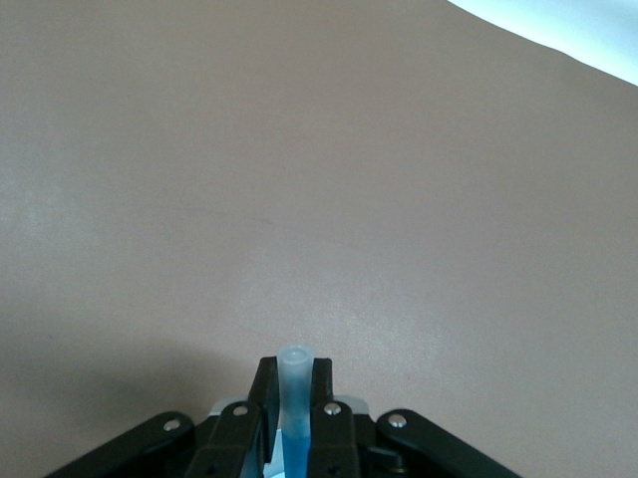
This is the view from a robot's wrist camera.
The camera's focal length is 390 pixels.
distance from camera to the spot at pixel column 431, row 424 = 10.9 cm
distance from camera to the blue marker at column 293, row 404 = 14.6 cm
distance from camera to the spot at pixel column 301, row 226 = 32.1 cm
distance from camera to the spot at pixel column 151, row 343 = 28.0 cm
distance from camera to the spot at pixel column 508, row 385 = 31.2 cm
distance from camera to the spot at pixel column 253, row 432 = 10.8 cm
